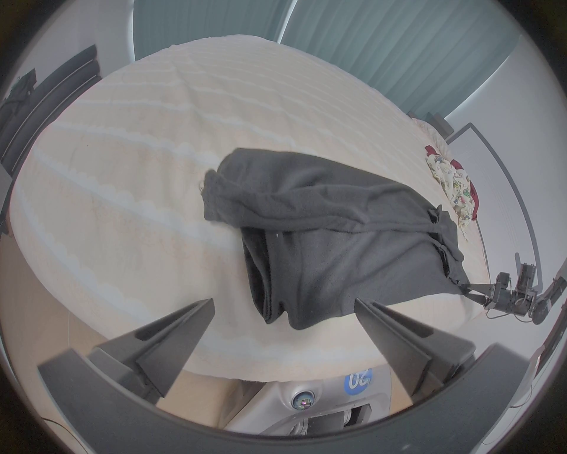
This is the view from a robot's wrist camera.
> Pick the farther one: the spot at 224,359 or the spot at 370,100. Use a full sentence.
Of the spot at 224,359 and the spot at 370,100, the more distant from the viewpoint is the spot at 370,100.
> Out of the spot at 206,155 and the spot at 258,361, which is closer in? Use a full sentence.
Looking at the spot at 206,155 and the spot at 258,361, the camera sits closer to the spot at 258,361.
> Is the spot at 293,322 nearer than 4.6 centimeters to the camera or not? Answer yes or no.
No.
> Ranking the spot at 339,130 and the spot at 200,296 by distance from the camera, which comes out farther? Use a full sentence.
Out of the spot at 339,130 and the spot at 200,296, the one further from the camera is the spot at 339,130.
> Straight-line distance, the spot at 293,322 to the spot at 206,155? Use a full sentence.
The actual distance between the spot at 293,322 and the spot at 206,155 is close to 18.2 centimeters.
> How far do you reckon the spot at 370,100 is from the spot at 339,130? Use a full sentence.
The 3D distance between the spot at 370,100 and the spot at 339,130 comes to 56.1 centimeters.
